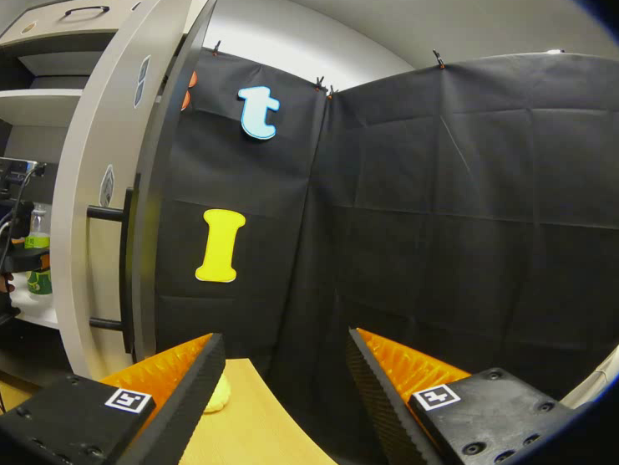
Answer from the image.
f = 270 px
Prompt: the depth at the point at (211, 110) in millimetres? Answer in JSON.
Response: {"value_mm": 897}

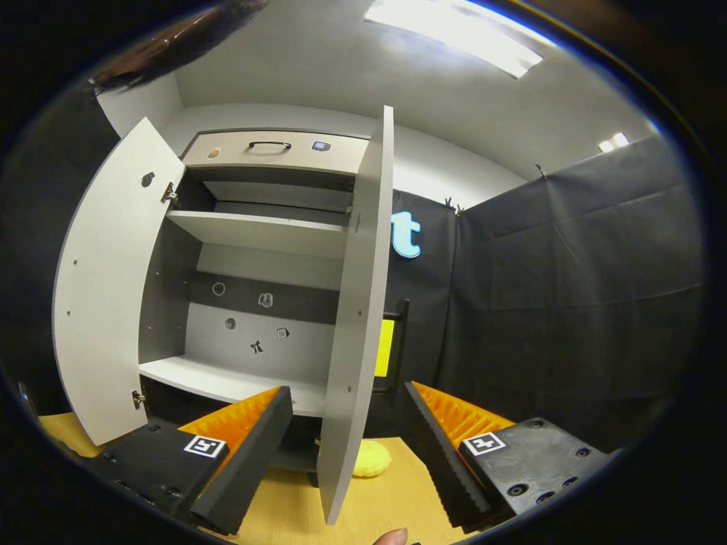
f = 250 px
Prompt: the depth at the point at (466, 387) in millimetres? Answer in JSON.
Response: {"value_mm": 945}

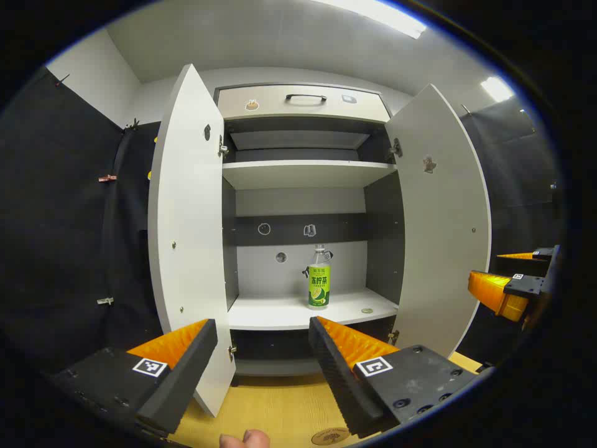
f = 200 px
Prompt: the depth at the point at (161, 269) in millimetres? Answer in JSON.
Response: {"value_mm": 173}

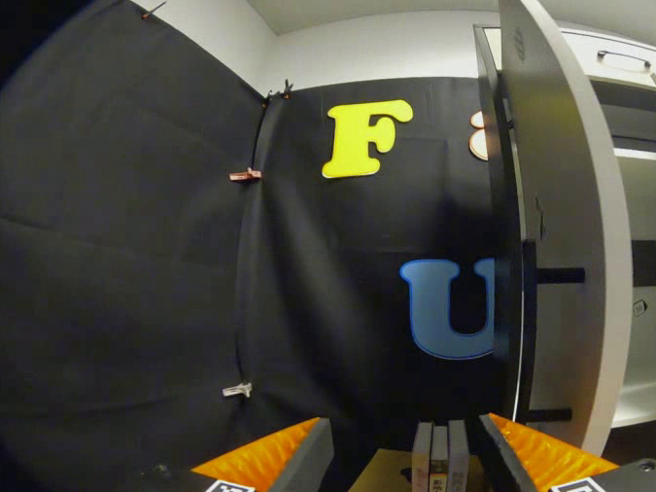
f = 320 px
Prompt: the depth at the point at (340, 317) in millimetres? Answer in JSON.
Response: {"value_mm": 863}

